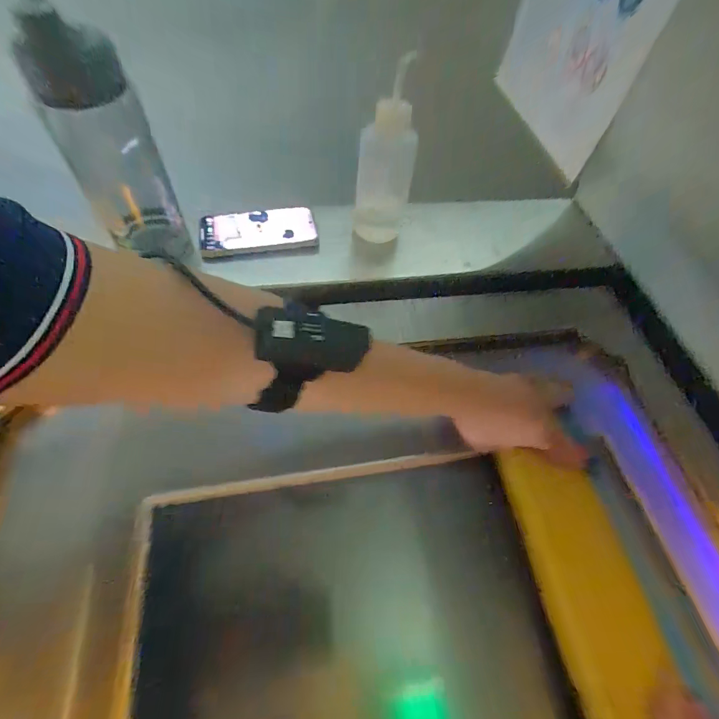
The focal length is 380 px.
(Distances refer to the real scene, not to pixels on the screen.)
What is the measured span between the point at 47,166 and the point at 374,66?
0.353 metres

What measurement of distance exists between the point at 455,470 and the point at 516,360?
188 millimetres

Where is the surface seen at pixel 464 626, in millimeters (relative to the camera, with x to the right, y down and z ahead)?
(118, 299, 428)

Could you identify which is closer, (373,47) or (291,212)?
(373,47)

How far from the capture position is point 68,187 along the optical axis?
1.354 ft

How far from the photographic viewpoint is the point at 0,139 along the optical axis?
372mm

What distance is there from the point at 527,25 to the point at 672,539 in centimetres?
71.9

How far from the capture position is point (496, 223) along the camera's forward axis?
59.4 cm

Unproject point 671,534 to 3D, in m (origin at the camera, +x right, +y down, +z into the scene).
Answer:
(0.476, 0.266, 0.583)

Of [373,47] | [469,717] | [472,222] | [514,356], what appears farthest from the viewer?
[472,222]

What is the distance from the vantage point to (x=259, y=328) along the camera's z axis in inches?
8.98

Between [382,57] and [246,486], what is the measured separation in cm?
45.3

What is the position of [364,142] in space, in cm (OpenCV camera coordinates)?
(0.6, -27.2, 48.0)

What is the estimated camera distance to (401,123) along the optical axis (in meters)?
0.459

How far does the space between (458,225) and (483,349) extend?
20.5cm

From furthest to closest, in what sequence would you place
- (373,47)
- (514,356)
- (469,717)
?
(514,356)
(469,717)
(373,47)

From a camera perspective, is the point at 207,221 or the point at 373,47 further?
the point at 207,221

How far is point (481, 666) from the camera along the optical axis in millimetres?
405

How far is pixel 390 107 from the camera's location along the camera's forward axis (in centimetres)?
43.3

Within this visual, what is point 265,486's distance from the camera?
403 millimetres

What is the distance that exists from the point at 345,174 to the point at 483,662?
0.616 metres

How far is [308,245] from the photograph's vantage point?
1.772ft

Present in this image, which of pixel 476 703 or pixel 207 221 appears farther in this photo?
pixel 207 221
